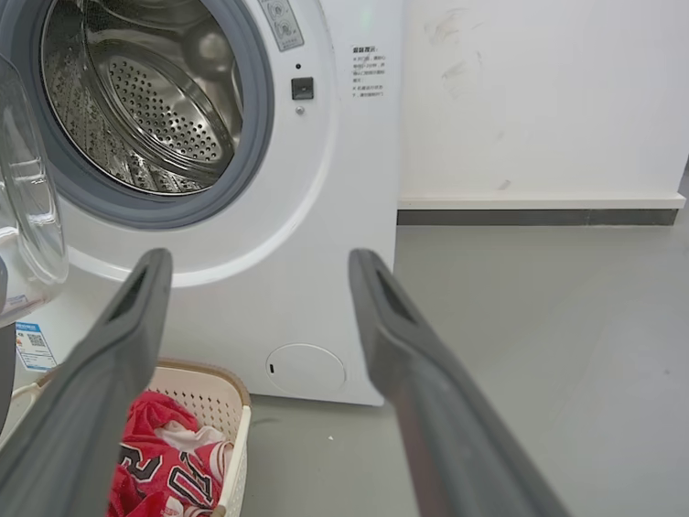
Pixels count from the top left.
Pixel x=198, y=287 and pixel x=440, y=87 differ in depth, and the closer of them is pixel x=198, y=287.
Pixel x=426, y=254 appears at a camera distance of 1081 millimetres.
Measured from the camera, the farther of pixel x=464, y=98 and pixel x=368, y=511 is pixel x=464, y=98.
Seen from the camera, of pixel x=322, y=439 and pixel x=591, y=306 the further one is pixel x=591, y=306.
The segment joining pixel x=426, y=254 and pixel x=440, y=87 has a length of 366 millimetres.
